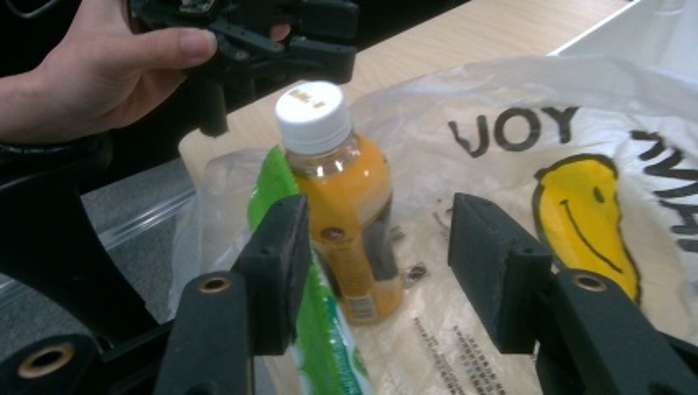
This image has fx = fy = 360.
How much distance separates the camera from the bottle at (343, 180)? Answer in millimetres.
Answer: The bottle at (343, 180) sits about 154 millimetres away.
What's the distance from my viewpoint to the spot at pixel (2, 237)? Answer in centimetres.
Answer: Maybe 29.0 centimetres.
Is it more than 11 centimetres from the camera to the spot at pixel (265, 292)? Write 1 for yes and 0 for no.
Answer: 0
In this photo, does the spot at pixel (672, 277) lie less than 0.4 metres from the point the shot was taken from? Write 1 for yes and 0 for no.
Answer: 1
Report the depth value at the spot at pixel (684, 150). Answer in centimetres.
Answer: I'd estimate 16.1 centimetres.
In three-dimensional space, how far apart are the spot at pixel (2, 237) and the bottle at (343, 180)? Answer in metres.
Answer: I get 0.314 metres.
